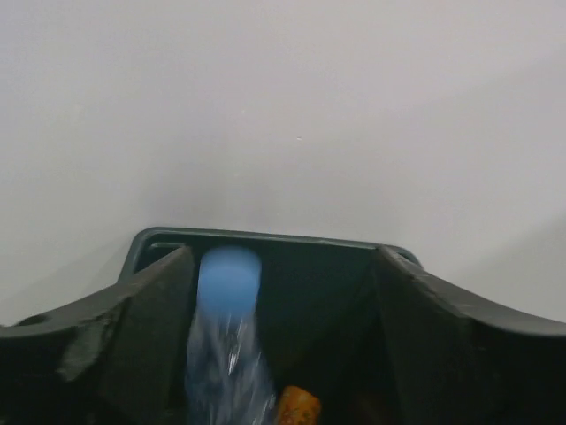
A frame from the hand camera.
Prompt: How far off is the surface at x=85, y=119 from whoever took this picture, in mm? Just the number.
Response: 290

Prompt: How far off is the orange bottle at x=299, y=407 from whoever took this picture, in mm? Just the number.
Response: 538

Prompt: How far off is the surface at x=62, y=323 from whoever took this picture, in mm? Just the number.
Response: 73

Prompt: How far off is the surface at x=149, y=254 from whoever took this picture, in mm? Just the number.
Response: 349

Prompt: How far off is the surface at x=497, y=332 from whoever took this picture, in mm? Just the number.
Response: 62

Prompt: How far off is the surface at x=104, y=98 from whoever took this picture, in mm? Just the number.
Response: 282

